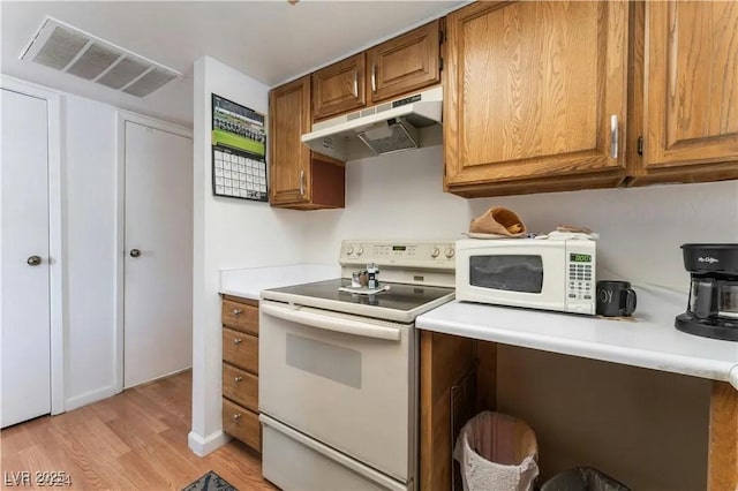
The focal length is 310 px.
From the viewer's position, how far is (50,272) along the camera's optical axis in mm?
2055

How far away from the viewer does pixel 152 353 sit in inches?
100

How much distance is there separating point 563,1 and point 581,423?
1645 millimetres

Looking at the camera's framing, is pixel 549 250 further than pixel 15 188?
No

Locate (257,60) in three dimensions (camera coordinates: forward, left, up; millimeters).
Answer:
(1770, 627, 1042)

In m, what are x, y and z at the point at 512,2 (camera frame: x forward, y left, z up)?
(1.19, -0.54, 0.92)

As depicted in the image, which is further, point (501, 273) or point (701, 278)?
point (501, 273)

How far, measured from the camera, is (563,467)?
1.37 metres

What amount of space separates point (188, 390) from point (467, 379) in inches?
85.7

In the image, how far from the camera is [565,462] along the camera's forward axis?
1.37 m

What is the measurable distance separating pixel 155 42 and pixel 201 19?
35cm

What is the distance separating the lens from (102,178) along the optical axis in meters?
2.28

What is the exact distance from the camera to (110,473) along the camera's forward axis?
1.54m

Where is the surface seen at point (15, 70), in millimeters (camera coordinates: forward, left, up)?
(1821, 2048, 1013)

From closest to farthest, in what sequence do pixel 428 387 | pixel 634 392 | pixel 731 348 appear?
1. pixel 731 348
2. pixel 428 387
3. pixel 634 392

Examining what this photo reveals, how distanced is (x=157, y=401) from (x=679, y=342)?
9.32 ft

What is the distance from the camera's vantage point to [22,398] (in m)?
1.94

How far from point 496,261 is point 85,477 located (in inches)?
84.4

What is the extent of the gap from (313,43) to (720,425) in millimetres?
2010

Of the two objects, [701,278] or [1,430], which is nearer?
[701,278]

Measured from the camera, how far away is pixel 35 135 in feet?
6.51

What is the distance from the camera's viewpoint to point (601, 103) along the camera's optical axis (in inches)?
40.6

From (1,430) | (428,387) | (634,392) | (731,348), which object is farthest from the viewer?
(1,430)
